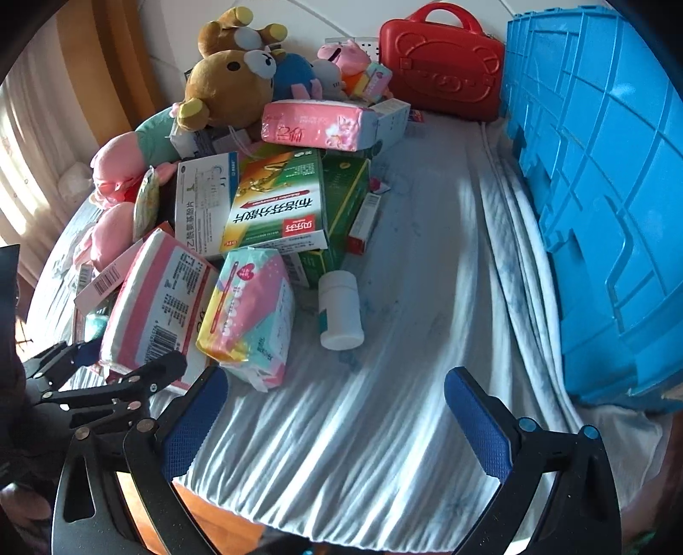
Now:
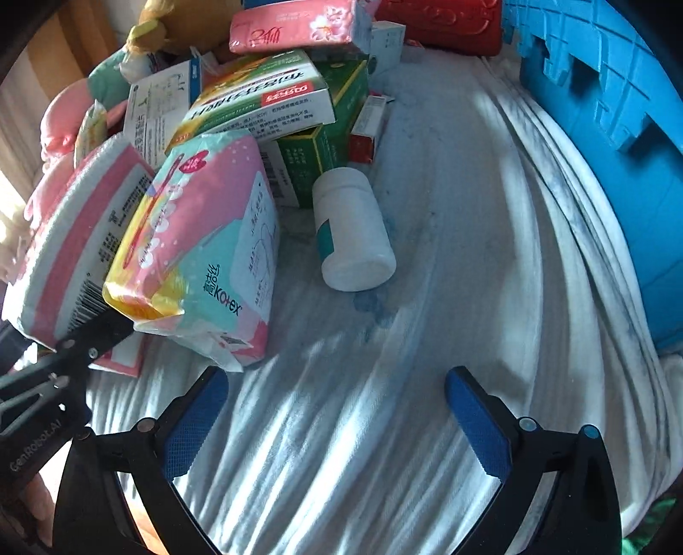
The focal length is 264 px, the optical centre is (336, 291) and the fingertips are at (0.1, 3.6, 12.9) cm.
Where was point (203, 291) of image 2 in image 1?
[257, 350]
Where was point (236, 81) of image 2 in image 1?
[266, 185]
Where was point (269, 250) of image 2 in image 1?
[288, 322]
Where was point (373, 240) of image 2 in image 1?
[351, 324]
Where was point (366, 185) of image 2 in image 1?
[353, 284]
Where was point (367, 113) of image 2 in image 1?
[363, 215]
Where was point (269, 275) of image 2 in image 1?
[287, 337]
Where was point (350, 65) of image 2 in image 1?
[354, 167]
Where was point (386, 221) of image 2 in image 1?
[364, 307]
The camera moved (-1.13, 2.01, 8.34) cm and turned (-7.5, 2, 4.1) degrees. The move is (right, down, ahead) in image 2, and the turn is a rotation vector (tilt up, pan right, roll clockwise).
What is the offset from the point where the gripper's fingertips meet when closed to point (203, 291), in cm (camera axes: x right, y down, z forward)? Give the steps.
Match in image 1: (257, 350)
Lens distortion: too large to triangulate
Estimated depth ≈ 7.3 cm
Right of the camera ≈ -4.0 cm
Down from the camera ≈ 0.0 cm
From the fingertips = (right, down, depth) − fingertips = (-4.0, 0.0, 7.3) − (0.1, 3.6, 12.9) = (-4.1, -3.6, -5.6) cm
Between the fingers? no
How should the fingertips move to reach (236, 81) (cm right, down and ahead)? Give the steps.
Match in image 1: (266, 185)
Lens distortion: too large to triangulate
Estimated depth ≈ 12.7 cm
Right of the camera ≈ -6.8 cm
Down from the camera ≈ -14.2 cm
From the fingertips = (right, down, depth) − fingertips = (-6.8, -14.2, 12.7) − (0.1, 3.6, 12.9) = (-6.9, -17.8, -0.2) cm
Between the fingers? no
